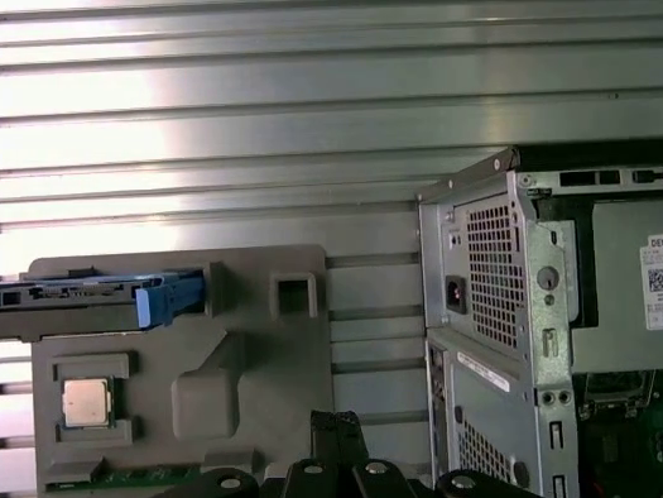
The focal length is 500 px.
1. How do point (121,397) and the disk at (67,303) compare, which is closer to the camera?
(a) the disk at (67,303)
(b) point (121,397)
a
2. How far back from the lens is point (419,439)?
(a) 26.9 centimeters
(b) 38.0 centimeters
b
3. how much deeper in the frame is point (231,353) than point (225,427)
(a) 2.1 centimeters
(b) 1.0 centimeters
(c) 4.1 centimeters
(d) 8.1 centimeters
d
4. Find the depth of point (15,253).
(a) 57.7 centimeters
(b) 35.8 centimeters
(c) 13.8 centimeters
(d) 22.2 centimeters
b
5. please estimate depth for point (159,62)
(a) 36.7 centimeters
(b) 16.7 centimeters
a
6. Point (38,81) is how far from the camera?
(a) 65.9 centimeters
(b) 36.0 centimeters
b
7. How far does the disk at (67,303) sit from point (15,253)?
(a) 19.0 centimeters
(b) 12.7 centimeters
a
